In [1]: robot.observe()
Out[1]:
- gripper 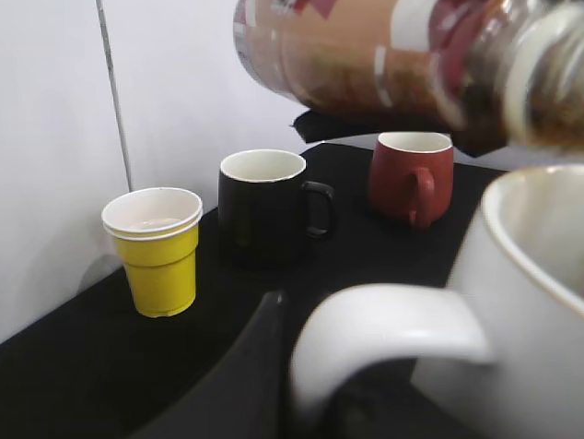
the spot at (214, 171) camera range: 52 centimeters.
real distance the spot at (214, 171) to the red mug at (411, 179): 22 centimeters.
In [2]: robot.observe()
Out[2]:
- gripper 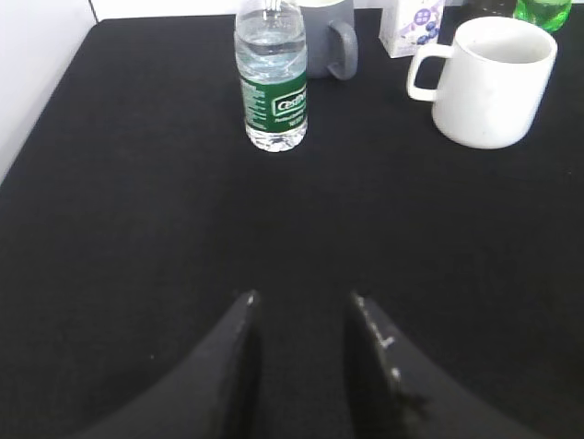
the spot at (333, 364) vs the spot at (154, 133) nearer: The spot at (333, 364).
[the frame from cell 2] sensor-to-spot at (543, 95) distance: 48 centimeters.
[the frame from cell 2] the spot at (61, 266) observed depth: 35 centimeters.
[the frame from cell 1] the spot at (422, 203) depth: 46 centimeters.
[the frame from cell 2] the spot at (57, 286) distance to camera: 34 centimeters.
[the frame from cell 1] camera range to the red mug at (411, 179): 47 centimeters.
